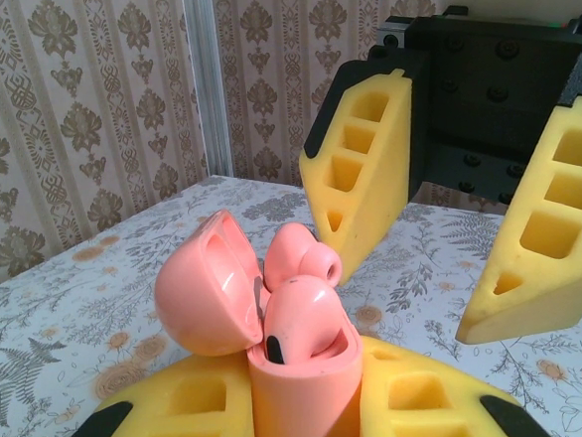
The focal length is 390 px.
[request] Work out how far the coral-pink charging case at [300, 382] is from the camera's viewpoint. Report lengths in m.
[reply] 0.063
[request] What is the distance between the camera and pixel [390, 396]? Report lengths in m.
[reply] 0.069
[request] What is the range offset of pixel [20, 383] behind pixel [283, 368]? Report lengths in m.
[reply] 0.282
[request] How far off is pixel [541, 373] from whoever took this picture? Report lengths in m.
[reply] 0.322
